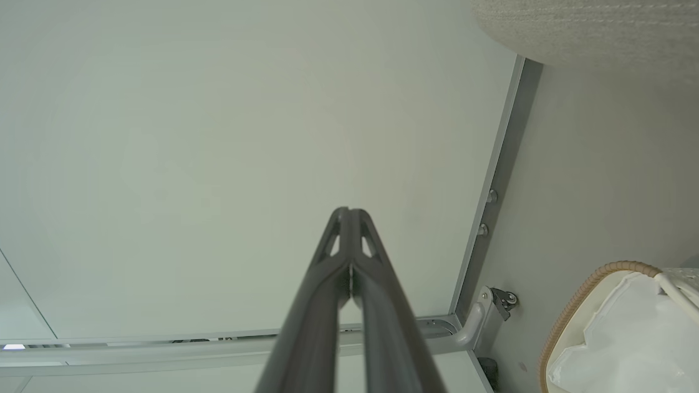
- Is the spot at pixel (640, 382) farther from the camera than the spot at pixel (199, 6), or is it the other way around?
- the spot at pixel (199, 6)
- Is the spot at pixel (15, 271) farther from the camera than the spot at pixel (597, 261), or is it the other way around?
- the spot at pixel (15, 271)
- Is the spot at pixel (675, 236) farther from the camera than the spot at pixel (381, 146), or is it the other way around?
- the spot at pixel (381, 146)
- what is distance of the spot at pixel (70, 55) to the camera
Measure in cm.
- 49.5 centimetres
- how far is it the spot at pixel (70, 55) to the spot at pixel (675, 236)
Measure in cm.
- 98.1 centimetres
